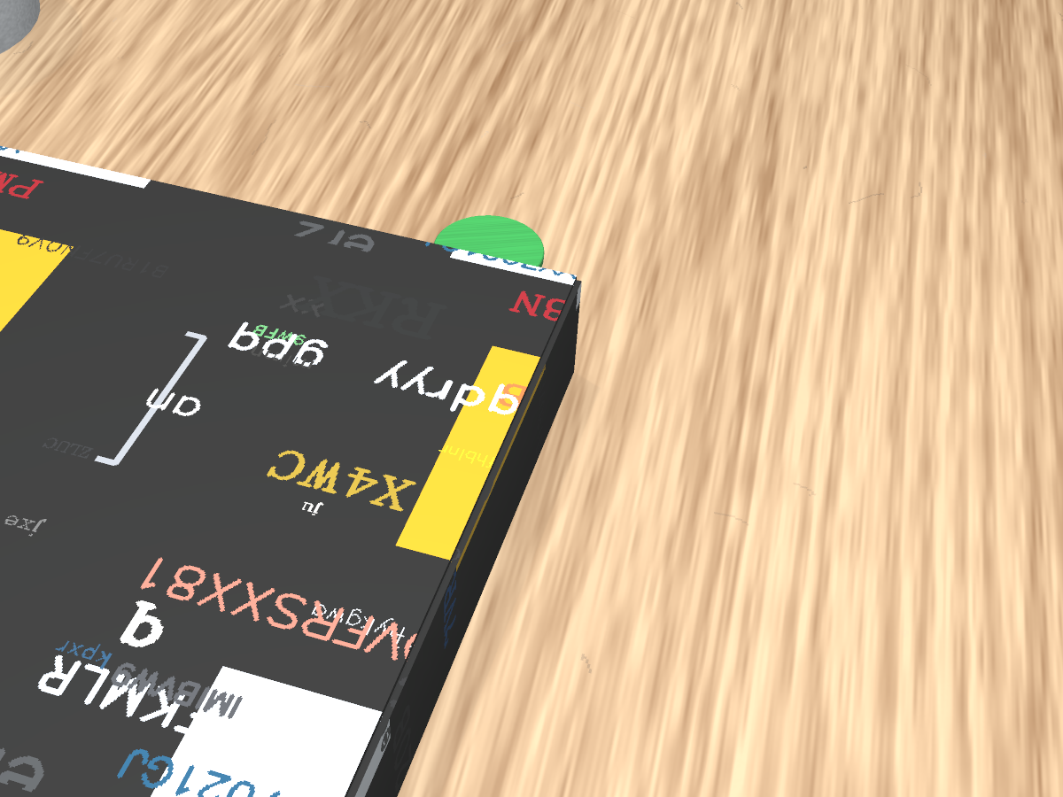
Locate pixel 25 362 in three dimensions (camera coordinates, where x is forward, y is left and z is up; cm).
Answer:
(23.5, 8.2, 0.6)

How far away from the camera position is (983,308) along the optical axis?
29.1 centimetres

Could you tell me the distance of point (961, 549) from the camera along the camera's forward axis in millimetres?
245

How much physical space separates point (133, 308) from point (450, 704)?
0.09 m

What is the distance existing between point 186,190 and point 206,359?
0.05 metres

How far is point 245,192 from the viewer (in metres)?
0.31

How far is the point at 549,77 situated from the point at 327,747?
0.20 metres

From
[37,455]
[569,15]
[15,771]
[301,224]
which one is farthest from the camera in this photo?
[569,15]

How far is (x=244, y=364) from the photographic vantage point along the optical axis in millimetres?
236

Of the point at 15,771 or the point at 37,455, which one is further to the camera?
the point at 37,455

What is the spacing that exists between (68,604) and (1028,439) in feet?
0.55

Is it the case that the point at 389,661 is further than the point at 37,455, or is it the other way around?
the point at 37,455

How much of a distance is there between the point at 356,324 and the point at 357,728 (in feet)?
0.26

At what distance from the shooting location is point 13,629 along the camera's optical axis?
0.647 feet

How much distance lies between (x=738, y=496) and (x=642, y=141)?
0.353 feet

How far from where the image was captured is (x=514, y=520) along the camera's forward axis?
0.24 m

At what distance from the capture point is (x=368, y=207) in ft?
1.00

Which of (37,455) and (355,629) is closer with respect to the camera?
(355,629)

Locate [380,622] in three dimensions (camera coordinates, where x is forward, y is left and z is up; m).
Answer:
(0.200, 0.021, -0.031)

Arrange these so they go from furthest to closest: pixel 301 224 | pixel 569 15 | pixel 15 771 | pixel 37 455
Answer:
pixel 569 15 > pixel 301 224 > pixel 37 455 > pixel 15 771

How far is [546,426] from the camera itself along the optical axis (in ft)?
0.84

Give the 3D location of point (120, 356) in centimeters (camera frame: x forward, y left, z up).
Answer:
(23.7, 6.7, 0.7)

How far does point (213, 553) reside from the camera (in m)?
0.21
